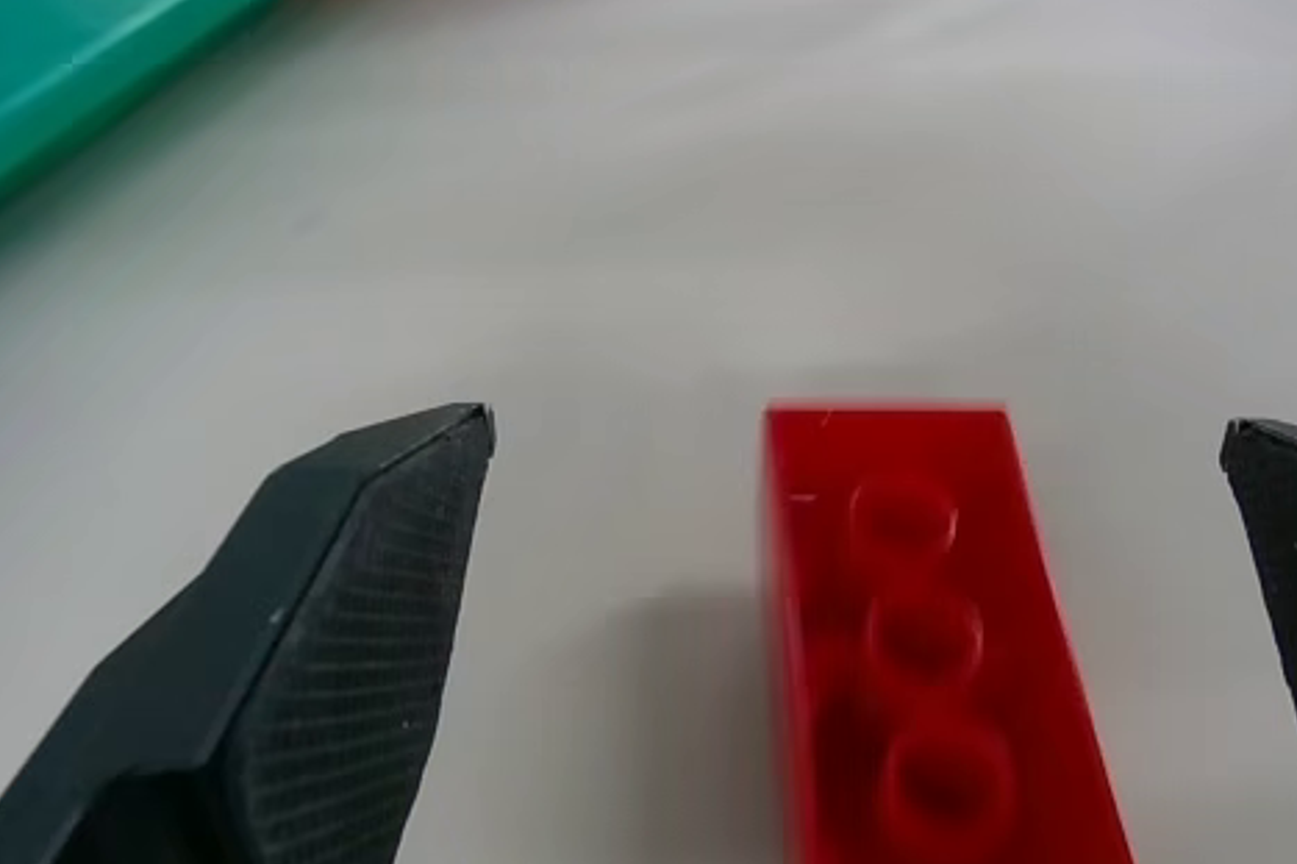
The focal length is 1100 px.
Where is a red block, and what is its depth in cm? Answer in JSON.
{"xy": [954, 807], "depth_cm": 9.9}
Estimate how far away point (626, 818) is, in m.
0.116
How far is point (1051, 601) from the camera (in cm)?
11.5
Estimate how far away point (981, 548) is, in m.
0.120
